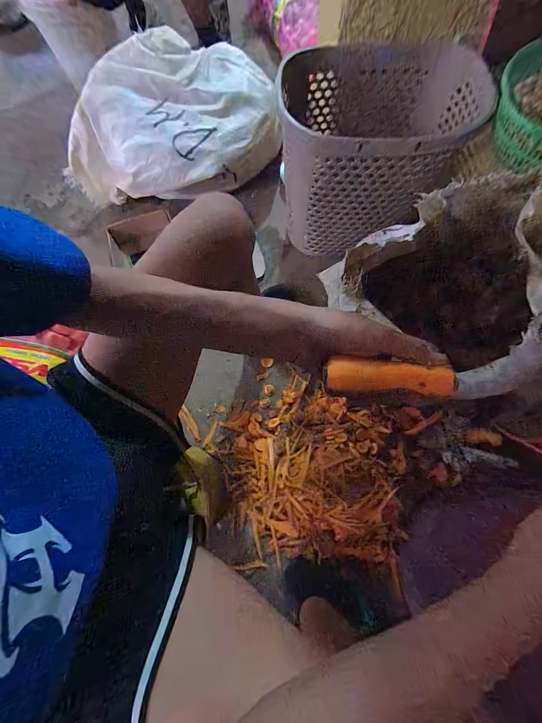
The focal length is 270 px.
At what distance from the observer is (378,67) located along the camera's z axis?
0.661m

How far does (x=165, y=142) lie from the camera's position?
0.770 metres

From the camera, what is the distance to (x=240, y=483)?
28.30 inches

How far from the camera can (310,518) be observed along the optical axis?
651 mm

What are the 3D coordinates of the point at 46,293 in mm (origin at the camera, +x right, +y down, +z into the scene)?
(-221, -67, 270)

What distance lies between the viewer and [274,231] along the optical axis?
98.0cm

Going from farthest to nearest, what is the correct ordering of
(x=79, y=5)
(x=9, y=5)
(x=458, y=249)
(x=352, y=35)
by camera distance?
(x=9, y=5) > (x=79, y=5) > (x=352, y=35) > (x=458, y=249)

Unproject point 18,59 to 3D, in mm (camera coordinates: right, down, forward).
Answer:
(-1206, -1443, 1308)

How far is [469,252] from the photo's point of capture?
557mm

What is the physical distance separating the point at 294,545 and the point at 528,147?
951 millimetres

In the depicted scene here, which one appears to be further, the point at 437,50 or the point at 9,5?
the point at 9,5

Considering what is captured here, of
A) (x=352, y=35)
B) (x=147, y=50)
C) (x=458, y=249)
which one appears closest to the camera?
(x=458, y=249)

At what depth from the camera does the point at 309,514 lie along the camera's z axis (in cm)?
64.9

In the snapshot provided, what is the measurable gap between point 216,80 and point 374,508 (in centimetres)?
122.1

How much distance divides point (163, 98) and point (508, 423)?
1233mm

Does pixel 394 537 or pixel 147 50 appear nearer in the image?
pixel 394 537

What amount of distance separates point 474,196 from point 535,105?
202mm

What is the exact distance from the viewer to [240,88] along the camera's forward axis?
805 millimetres

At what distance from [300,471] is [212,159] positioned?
0.886 m

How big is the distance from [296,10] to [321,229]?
99.1 centimetres

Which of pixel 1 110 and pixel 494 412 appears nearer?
pixel 494 412

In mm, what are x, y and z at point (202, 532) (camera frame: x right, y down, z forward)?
(-105, 260, 416)

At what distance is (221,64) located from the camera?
792 mm
